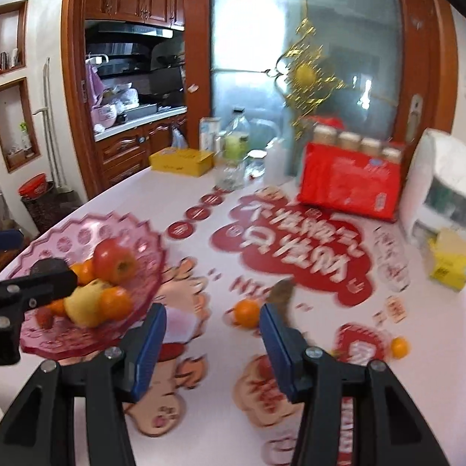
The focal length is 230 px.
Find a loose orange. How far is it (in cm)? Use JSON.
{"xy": [247, 313], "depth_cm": 27.5}
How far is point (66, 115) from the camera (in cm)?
93.8
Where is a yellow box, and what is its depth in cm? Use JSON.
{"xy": [182, 162], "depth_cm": 64.1}
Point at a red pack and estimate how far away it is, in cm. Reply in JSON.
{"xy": [350, 186], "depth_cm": 46.1}
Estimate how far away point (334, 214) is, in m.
0.51
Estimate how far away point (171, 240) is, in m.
0.43
